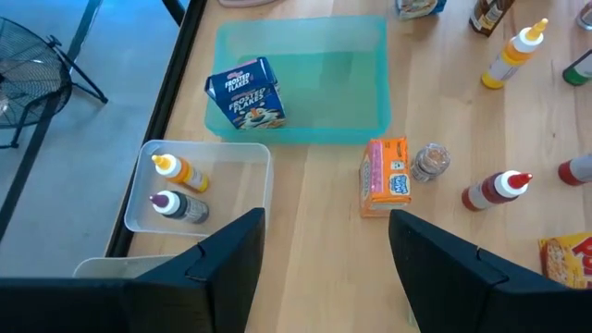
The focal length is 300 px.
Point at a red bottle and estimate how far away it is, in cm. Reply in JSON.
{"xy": [504, 185], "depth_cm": 32.1}
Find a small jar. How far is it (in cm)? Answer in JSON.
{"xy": [430, 163], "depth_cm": 37.5}
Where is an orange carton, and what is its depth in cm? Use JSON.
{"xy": [385, 195], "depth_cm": 30.3}
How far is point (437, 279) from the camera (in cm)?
7.5
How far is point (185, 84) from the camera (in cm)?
51.5
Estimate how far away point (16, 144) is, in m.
1.510
